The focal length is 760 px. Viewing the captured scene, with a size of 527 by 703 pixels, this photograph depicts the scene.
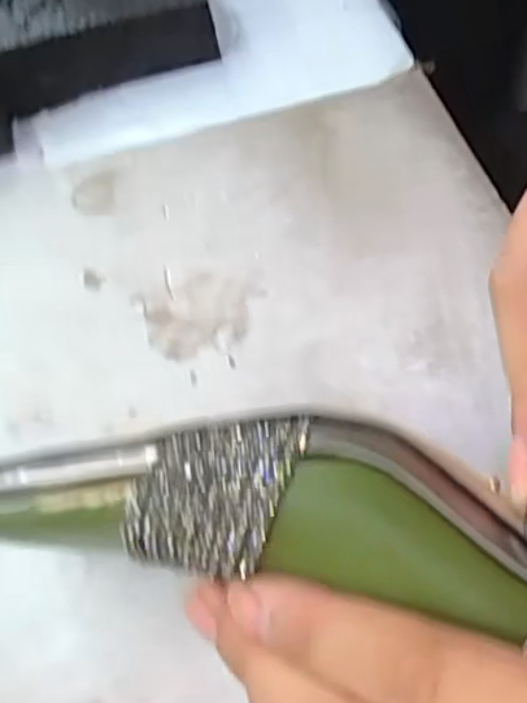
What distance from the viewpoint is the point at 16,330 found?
29.6 cm

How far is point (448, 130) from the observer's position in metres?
0.30

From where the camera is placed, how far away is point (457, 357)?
0.26m

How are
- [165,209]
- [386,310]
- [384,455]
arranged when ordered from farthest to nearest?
[165,209] → [386,310] → [384,455]

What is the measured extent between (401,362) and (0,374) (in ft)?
0.46

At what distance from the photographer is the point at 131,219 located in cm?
30.5

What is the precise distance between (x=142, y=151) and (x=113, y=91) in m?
0.03

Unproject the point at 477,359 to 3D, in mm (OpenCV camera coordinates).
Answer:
(76, 3, 259)

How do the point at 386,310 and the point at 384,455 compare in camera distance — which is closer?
the point at 384,455

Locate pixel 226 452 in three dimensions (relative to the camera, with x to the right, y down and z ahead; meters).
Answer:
(-0.007, 0.023, 0.180)

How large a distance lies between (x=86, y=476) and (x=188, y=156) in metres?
0.17

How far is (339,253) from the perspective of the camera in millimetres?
284

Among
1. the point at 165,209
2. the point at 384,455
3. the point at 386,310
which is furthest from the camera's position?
the point at 165,209

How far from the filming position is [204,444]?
182 millimetres

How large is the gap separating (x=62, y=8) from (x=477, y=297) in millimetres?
194

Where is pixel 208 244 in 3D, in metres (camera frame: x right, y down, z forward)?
(-0.018, -0.041, 0.295)

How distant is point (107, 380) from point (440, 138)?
0.16 metres

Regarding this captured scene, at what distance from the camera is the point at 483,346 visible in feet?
0.86

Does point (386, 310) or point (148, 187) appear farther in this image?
point (148, 187)

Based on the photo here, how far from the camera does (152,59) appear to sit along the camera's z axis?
0.32 meters

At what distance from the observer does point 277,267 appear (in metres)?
0.29

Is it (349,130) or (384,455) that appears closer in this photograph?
(384,455)
